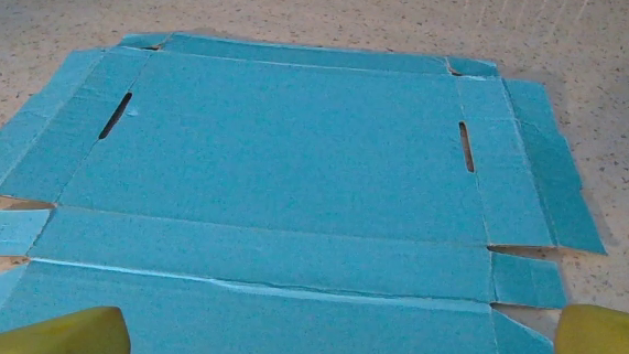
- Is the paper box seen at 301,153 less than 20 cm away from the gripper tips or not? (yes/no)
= Yes
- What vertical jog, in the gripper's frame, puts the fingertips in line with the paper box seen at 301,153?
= 2.4 cm down
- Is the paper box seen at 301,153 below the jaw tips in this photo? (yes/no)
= No
